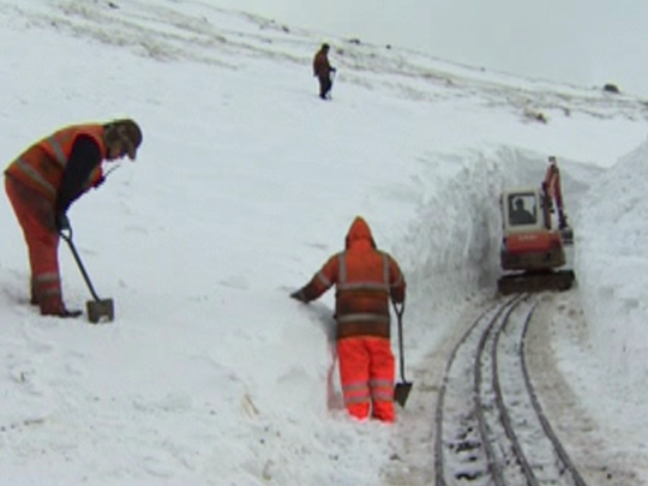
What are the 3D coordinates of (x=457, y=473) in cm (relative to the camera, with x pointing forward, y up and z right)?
(764, -178, 103)

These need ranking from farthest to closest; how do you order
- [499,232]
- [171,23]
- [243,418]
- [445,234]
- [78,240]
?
[171,23] → [499,232] → [445,234] → [78,240] → [243,418]

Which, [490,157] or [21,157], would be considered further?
[490,157]

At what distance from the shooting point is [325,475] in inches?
283

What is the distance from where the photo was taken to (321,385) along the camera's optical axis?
9.12 m

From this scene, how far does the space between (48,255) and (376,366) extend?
3.29 m

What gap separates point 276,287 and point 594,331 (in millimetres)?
5467

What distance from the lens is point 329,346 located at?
989 cm

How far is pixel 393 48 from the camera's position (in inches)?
2470

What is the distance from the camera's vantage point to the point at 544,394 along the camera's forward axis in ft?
35.1

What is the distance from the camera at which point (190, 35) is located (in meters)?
40.5

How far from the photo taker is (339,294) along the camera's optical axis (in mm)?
9714

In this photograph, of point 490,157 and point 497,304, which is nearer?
point 497,304

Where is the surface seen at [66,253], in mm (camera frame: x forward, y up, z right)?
(10424, -114, -2729)

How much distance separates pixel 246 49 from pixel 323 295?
101 feet

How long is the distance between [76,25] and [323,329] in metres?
25.1

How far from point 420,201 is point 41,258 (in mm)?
12052

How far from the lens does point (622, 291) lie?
12800 mm

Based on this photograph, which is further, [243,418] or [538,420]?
[538,420]

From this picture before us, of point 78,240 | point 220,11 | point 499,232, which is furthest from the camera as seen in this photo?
point 220,11

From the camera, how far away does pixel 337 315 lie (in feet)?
32.0

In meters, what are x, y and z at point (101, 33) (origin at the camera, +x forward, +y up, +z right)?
(32.38, 6.90, -7.32)

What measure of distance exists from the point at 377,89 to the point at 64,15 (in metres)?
11.8
